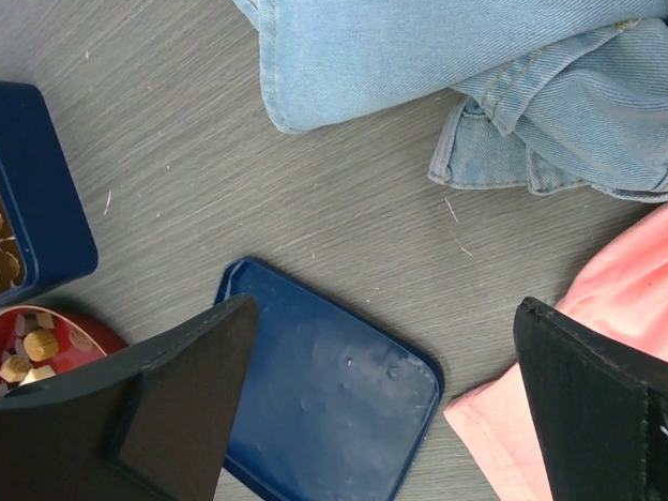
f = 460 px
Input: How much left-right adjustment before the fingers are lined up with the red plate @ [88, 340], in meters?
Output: Left: 0.289 meters
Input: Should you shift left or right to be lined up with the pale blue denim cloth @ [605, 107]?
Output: Right
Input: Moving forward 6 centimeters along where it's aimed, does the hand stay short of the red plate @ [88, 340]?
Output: Yes
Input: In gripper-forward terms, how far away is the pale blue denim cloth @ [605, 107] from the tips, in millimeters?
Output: Approx. 68 millimeters
